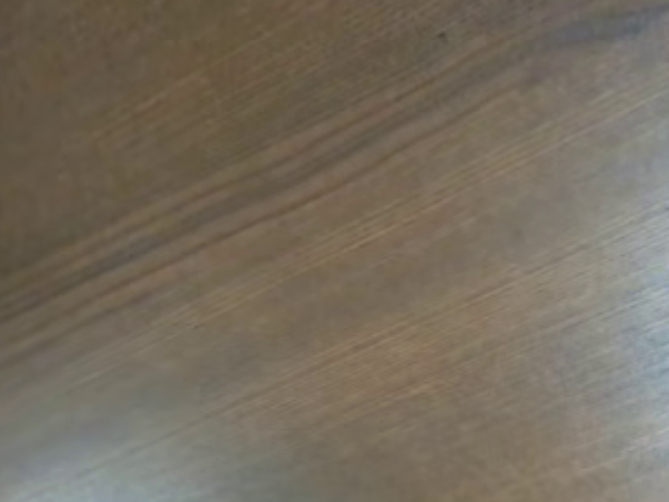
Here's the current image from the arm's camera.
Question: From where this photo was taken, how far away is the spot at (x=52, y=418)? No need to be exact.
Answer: About 0.36 m from the camera.

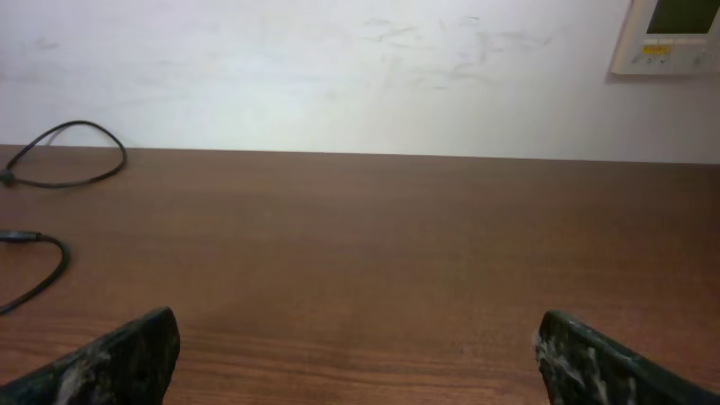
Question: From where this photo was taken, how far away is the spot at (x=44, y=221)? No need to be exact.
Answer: About 0.46 m from the camera.

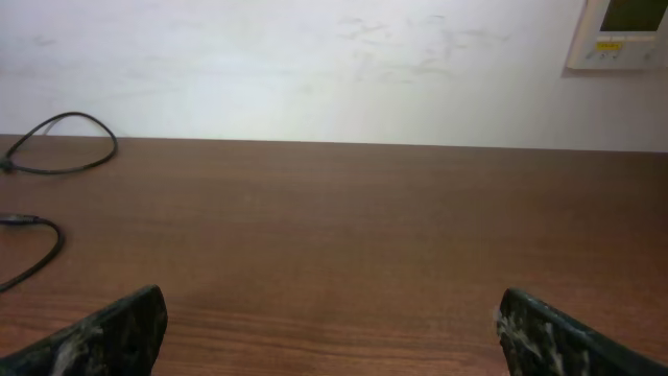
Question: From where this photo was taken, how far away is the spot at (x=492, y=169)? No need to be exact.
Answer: About 0.54 m from the camera.

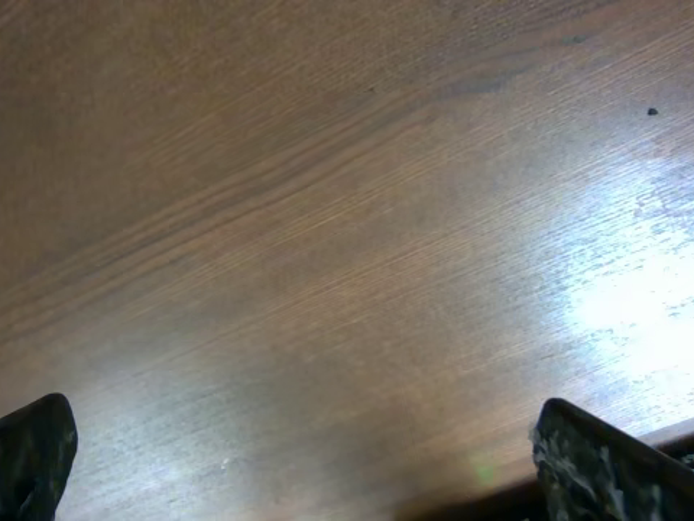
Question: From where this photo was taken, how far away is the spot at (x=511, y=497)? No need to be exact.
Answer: About 0.41 m from the camera.

